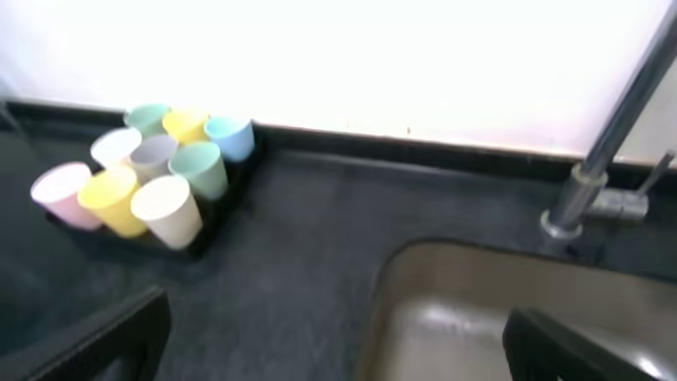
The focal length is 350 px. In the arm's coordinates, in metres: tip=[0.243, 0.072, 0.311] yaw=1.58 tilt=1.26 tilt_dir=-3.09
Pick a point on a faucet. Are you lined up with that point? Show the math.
Faucet: pixel (603, 159)
Spot straight below the gripper: below the picture
Gap right in the picture ≈ 0.264 m
Gap up in the picture ≈ 0.246 m
Picture right, in the arm's axes = (cos(yaw), sin(yaw)) = (cos(1.58), sin(1.58)) = (-0.009, 1.000)
Picture up, in the arm's axes = (-sin(yaw), cos(yaw)) = (-1.000, -0.009)
Move = gap right · picture right + gap up · picture up = 0.264 · (-0.009, 1.000) + 0.246 · (-1.000, -0.009) = (-0.248, 0.262) m
Goal = tip + move = (0.243, 0.072) + (-0.248, 0.262) = (-0.005, 0.334) m
Length of the move = √((-0.248)² + 0.262²) = 0.361 m
Lined up (within 0.02 m)? 0.361 ≥ 0.02, so no
